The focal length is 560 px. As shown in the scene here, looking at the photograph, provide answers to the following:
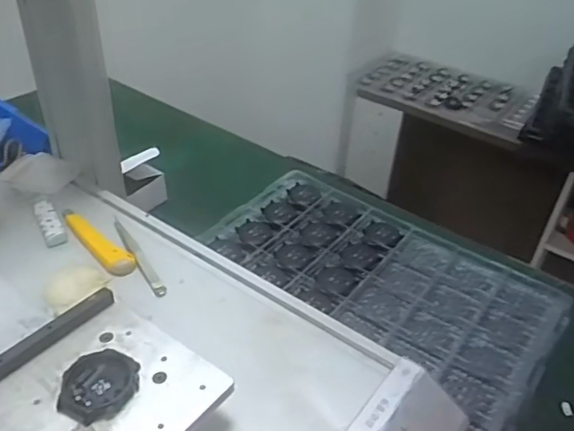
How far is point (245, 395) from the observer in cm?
44.9

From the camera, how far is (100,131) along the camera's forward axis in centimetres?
62.3

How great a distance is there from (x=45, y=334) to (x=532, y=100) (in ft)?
3.734

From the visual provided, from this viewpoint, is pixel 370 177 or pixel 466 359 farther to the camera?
pixel 370 177

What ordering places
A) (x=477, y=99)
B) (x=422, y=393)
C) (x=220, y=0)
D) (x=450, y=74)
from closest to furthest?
(x=422, y=393) → (x=477, y=99) → (x=450, y=74) → (x=220, y=0)

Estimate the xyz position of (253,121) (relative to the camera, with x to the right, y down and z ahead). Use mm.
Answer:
(-107, -303, 1805)

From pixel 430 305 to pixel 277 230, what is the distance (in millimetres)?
232

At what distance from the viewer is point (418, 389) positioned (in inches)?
17.99

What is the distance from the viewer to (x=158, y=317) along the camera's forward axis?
1.651 ft

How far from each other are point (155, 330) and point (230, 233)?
0.345m

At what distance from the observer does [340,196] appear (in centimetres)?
84.8

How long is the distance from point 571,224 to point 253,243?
0.805 m

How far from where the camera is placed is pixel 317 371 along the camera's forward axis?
0.472 metres

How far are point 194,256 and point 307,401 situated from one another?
198 millimetres

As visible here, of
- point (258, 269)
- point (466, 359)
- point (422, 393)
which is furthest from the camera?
point (258, 269)

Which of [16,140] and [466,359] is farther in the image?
[16,140]

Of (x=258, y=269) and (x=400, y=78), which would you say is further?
(x=400, y=78)

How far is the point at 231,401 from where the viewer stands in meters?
0.444

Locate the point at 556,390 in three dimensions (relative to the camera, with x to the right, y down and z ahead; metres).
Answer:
(0.364, 0.236, 0.751)

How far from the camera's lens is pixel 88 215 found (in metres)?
0.603

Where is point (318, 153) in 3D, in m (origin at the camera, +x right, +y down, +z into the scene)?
(0.097, -0.190, 1.713)

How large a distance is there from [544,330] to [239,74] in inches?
52.23

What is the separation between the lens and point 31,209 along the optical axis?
1.960 ft
